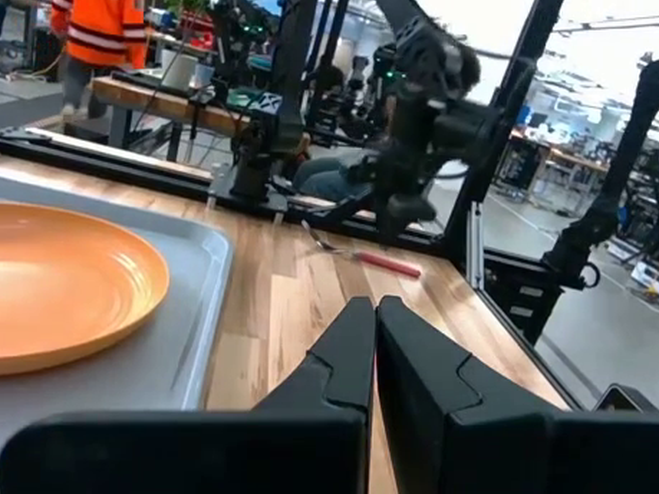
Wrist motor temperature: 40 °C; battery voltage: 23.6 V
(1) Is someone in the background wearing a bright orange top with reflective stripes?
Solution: Yes, someone in the background is wearing a bright orange top with reflective stripes.
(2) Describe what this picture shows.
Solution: A black gripper is held over a table in a busy workshop, with an orange plate on a grey tray, a fork with a red handle, and robot arms behind.
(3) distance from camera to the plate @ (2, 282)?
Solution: The depth is 39.4 centimeters.
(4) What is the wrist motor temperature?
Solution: The wrist motor temperature is 40 °C.
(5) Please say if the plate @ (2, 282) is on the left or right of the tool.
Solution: Left, no doubt.
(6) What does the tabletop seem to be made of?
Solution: Light-coloured wood
